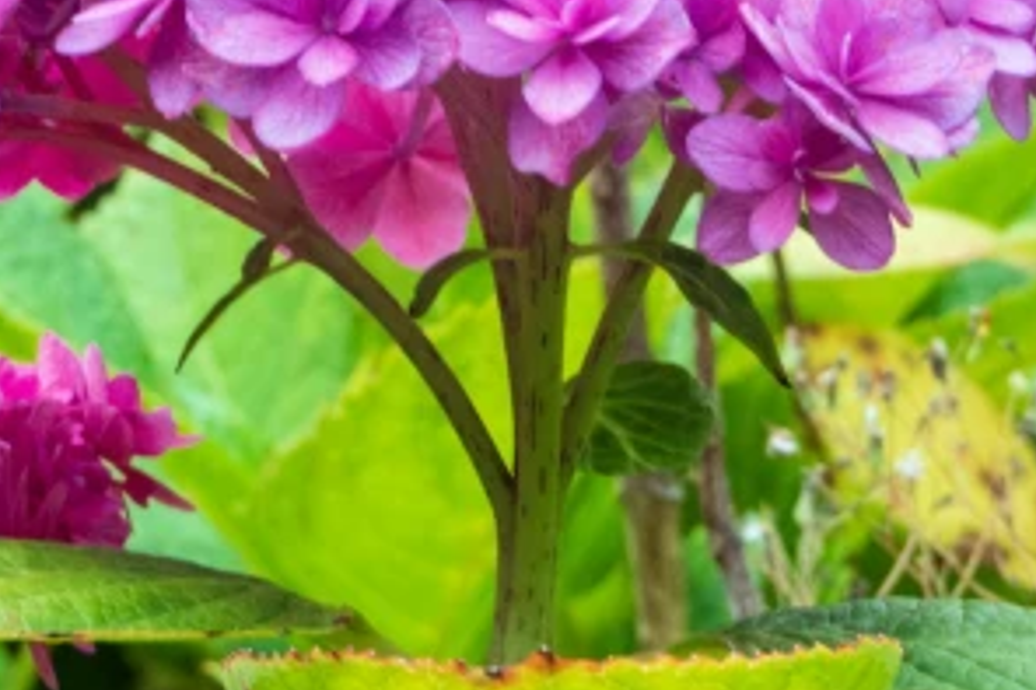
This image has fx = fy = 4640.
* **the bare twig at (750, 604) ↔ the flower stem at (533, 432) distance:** 4 inches
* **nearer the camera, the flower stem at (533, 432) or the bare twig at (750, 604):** The flower stem
